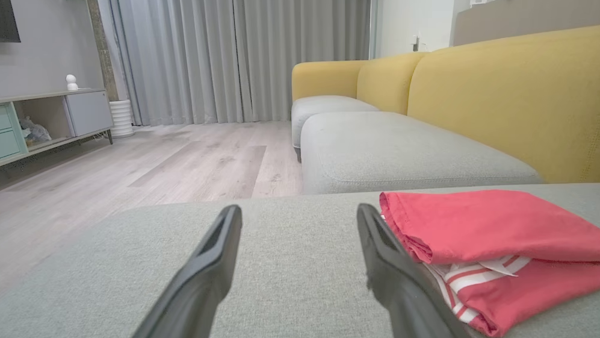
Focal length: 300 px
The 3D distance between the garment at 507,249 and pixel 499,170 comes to 54 cm.
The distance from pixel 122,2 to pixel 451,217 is 414 cm.
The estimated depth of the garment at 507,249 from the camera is 24 cm.
